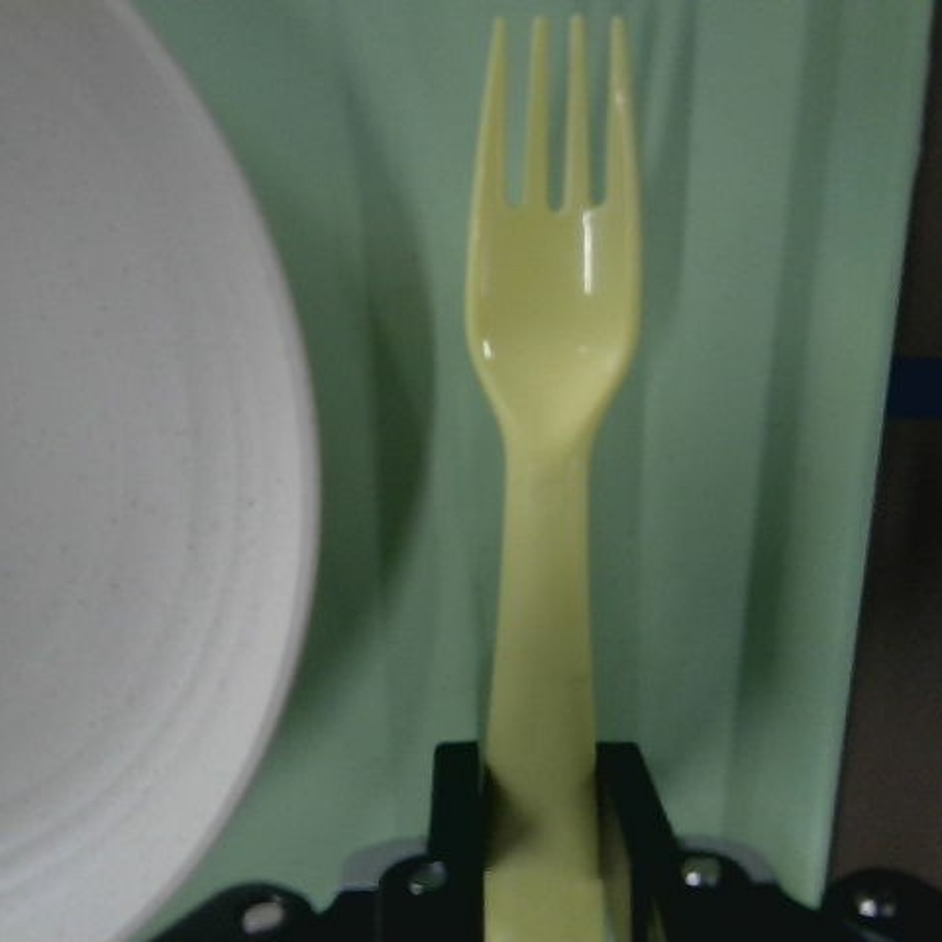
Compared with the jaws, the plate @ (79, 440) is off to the left.
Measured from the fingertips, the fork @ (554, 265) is 92 millimetres away.
